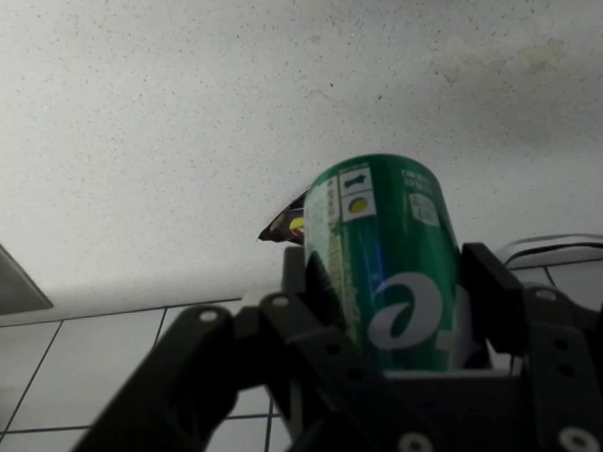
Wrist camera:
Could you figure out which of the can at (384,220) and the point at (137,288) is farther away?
The point at (137,288).
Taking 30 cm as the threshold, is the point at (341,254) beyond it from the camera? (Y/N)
N
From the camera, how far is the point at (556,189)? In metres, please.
Close to 0.592 m.
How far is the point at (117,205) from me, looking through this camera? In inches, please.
The point at (117,205) sits about 25.1 in away.
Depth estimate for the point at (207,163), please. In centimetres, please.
Somewhere near 58.4 cm.
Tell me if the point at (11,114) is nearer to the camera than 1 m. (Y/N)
Y
